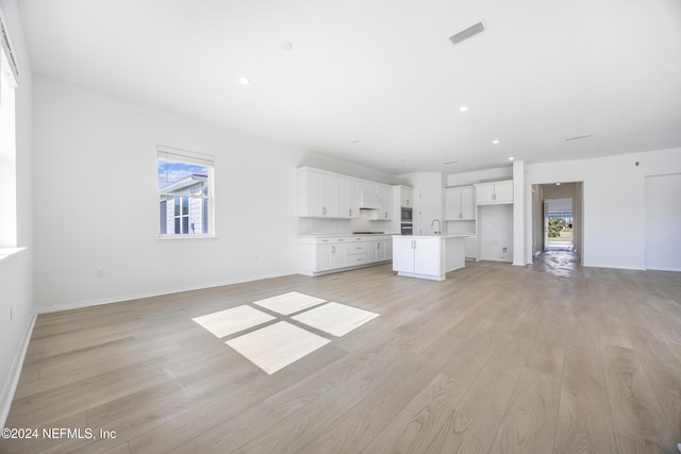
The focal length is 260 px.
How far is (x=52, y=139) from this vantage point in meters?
3.17

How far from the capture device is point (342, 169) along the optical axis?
7.06 m

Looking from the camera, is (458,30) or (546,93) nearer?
(458,30)

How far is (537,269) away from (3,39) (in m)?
8.74

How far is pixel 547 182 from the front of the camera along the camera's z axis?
7207 millimetres

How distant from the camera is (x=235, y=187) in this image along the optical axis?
4.79 metres

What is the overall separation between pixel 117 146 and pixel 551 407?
5192 mm

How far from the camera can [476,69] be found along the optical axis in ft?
9.66

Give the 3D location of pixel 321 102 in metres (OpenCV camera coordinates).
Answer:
(-0.27, -1.80, 3.79)

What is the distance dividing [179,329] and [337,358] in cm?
170

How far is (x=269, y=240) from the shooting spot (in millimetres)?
5305

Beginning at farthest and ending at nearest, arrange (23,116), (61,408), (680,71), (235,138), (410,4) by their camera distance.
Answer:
(235,138), (680,71), (23,116), (410,4), (61,408)

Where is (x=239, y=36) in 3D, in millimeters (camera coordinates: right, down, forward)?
(-943, -1787, 2451)

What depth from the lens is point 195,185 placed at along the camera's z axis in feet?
14.7

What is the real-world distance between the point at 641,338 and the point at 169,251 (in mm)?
5620

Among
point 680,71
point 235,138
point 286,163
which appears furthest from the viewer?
point 286,163

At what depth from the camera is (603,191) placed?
6625 mm

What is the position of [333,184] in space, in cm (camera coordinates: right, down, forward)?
(-17, -102, 624)

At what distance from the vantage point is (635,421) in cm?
135

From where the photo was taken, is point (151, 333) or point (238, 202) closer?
point (151, 333)

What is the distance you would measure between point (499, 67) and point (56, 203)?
5.43 m

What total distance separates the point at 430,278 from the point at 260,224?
11.4ft

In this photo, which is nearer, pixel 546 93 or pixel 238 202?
pixel 546 93
